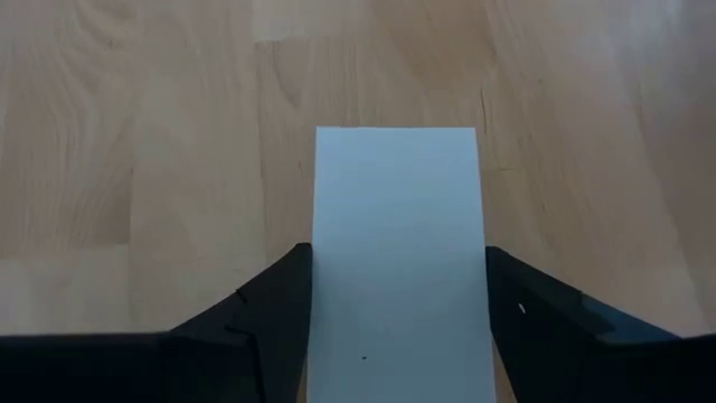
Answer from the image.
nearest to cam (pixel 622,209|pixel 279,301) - Pixel 279,301.
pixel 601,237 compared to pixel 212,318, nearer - Pixel 212,318.
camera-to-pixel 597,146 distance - 13.2 cm.
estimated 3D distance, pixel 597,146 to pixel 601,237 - 3.4 cm.
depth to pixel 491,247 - 10.3 cm.
